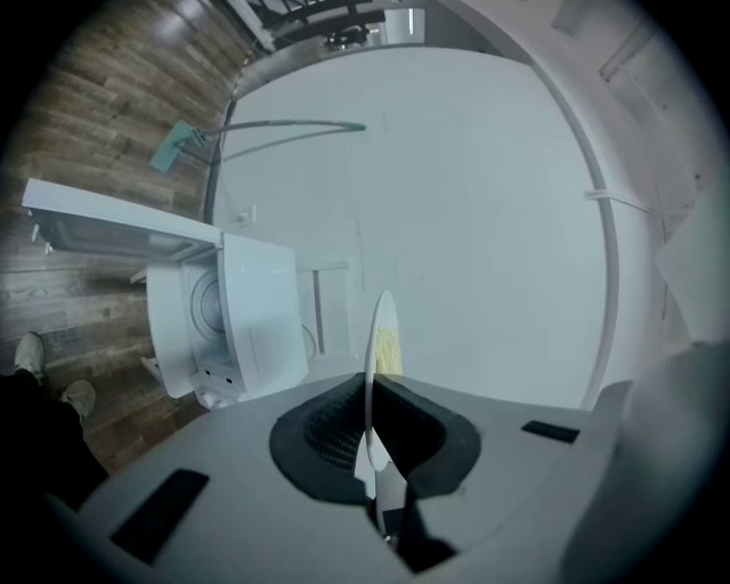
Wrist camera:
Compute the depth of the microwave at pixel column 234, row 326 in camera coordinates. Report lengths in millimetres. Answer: 298 mm
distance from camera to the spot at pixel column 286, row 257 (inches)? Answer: 19.7 in
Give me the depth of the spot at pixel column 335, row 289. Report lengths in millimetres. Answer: 584 mm
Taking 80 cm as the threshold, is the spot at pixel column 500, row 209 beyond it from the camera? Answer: no
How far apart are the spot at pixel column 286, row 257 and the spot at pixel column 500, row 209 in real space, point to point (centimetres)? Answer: 73.8 cm
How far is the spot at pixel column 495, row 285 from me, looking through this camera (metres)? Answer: 0.510 m
